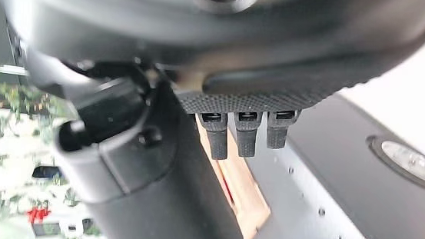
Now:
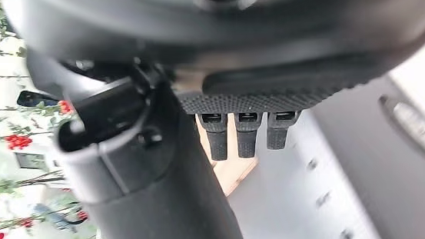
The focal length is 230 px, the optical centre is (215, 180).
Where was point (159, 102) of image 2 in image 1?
on the gripper
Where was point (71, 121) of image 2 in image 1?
on the gripper
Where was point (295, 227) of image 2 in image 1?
out of view
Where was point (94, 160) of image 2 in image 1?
on the gripper
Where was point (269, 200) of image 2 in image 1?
out of view
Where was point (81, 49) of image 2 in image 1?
on the gripper
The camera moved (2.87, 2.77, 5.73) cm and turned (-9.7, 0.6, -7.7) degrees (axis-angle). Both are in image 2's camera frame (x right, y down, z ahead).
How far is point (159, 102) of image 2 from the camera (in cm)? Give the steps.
Match in image 1: it moves with the camera, so can't triangulate
Estimated depth ~ 5.3 cm
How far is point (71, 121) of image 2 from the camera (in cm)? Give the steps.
Match in image 1: it moves with the camera, so can't triangulate
Estimated depth ~ 5.3 cm
